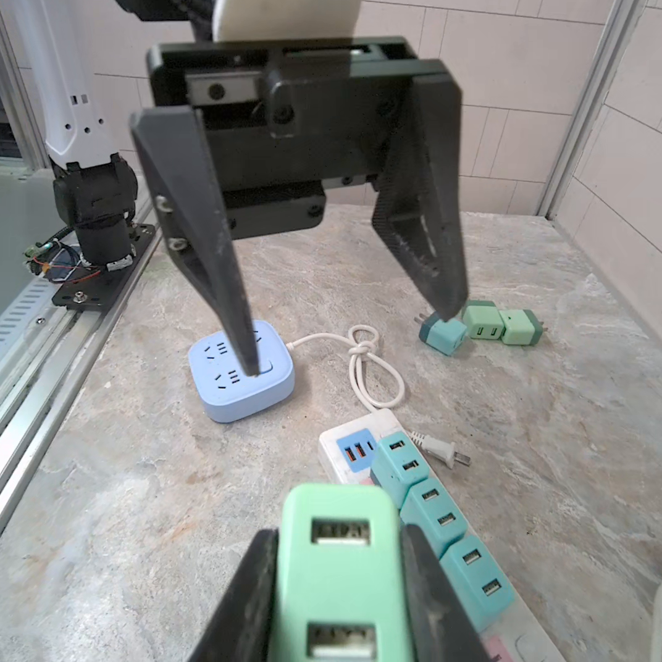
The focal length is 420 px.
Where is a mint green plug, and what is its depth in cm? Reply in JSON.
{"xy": [525, 328], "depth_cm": 53.0}
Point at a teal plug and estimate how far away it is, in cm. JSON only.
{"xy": [446, 336], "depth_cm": 51.0}
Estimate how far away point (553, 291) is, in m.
0.647
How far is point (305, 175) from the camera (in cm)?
19.0
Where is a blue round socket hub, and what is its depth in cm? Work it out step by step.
Position in the image: (233, 393)
Opposite edges: (196, 388), (288, 352)
Span in the image = sqrt((288 - 196)**2 + (388 - 352)**2) = 99 px
Real span ~ 9.8 cm
Depth = focal length * real span / span in the image = 420 * 9.8 / 99 = 41.6 cm
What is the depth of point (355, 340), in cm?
51.3
